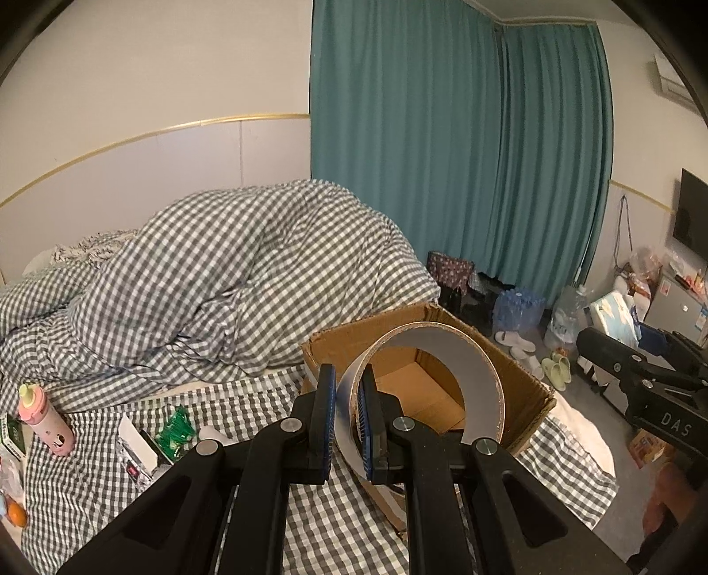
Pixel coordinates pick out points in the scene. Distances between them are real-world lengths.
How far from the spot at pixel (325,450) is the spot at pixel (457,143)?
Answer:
Approximately 1.976 m
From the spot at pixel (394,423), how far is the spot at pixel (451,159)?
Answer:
Approximately 1.925 m
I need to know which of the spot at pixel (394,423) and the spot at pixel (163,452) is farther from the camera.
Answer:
The spot at pixel (163,452)
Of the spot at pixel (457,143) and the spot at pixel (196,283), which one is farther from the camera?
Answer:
The spot at pixel (457,143)
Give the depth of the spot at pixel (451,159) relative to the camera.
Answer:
Approximately 1.557 m
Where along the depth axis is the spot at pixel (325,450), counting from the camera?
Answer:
Approximately 0.071 m
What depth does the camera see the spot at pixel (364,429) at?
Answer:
Approximately 0.080 m
